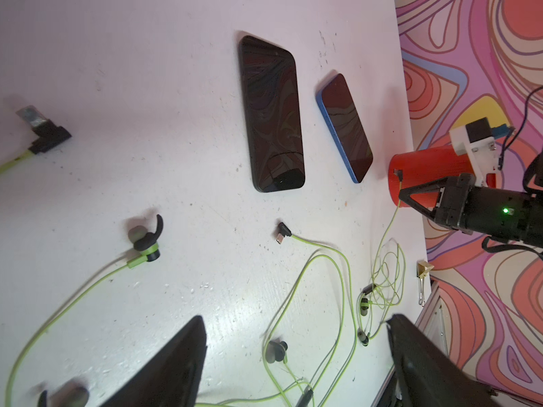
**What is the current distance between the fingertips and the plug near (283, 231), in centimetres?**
About 16.2 cm

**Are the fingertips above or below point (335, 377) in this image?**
Above

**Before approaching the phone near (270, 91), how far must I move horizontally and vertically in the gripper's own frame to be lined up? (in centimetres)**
Left: 2.9 cm and up: 7.6 cm

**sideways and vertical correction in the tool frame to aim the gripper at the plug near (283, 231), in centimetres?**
Left: 1.5 cm and down: 5.6 cm

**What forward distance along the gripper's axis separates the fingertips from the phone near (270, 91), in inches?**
About 8.2 in

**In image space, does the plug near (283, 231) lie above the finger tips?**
Yes

